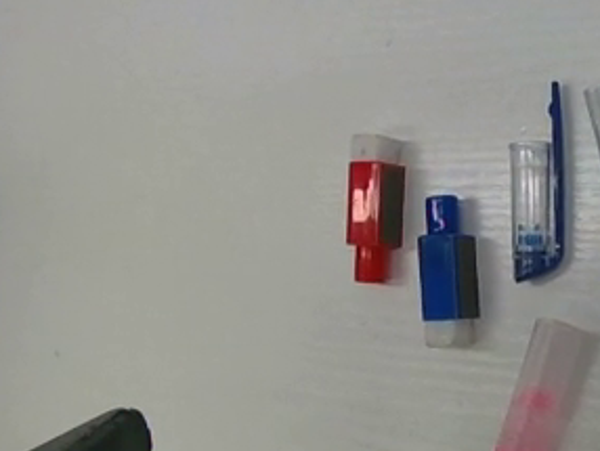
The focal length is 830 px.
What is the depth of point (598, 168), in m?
0.203
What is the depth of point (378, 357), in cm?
23.8
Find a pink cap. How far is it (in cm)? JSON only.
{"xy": [561, 347], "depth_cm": 20.5}
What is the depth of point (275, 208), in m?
0.256
